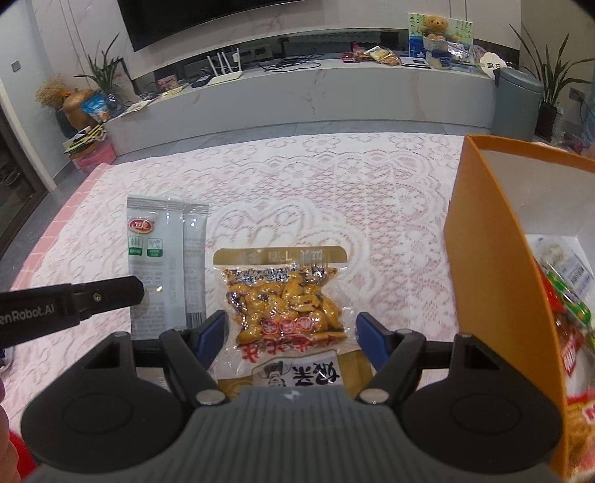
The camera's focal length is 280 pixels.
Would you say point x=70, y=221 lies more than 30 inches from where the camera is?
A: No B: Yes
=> A
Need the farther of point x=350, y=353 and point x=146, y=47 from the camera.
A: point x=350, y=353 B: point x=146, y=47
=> B
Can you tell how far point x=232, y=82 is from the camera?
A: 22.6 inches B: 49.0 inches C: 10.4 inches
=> B
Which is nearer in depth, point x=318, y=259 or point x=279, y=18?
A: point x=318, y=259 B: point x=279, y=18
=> A
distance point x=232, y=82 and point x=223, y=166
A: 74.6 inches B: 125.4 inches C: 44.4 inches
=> C
